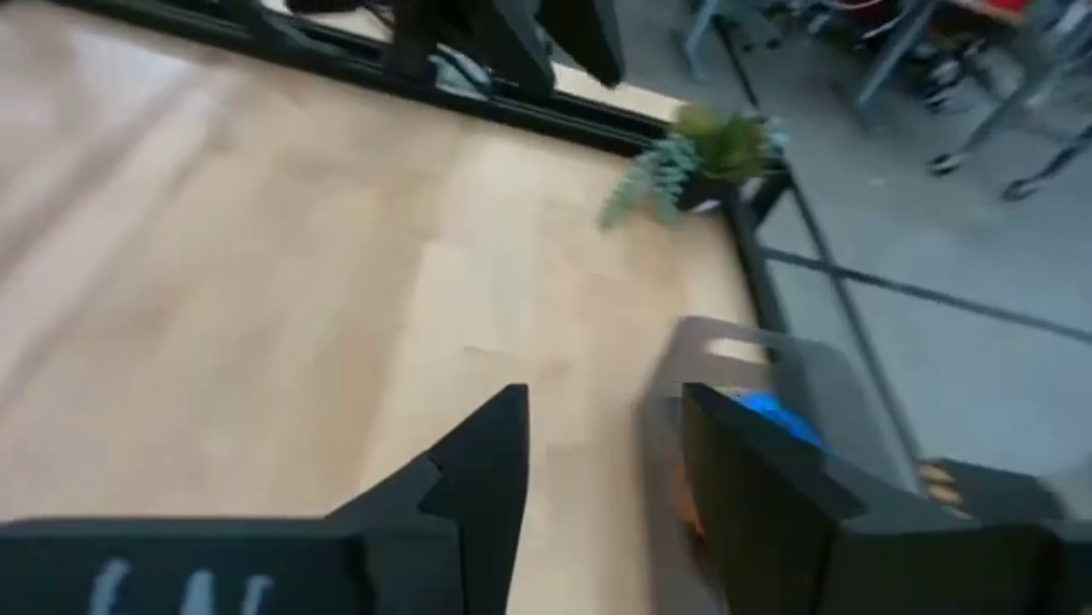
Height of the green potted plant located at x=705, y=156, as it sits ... 11 cm
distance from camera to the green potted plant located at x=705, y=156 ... 52 cm
